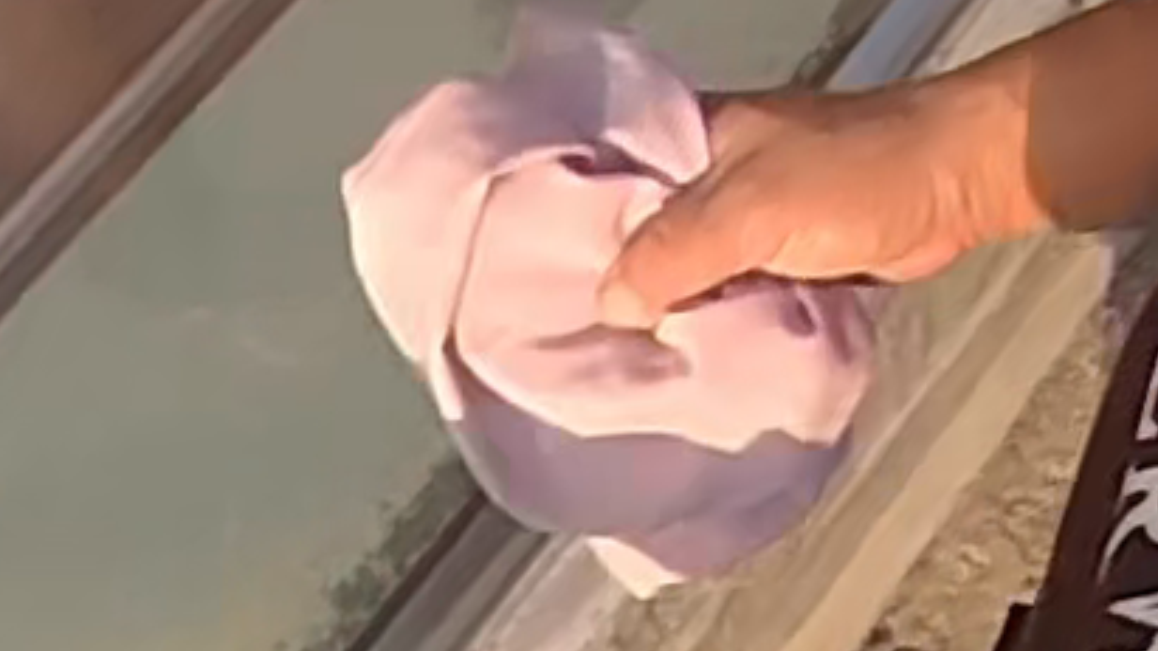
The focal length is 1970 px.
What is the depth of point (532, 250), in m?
0.501
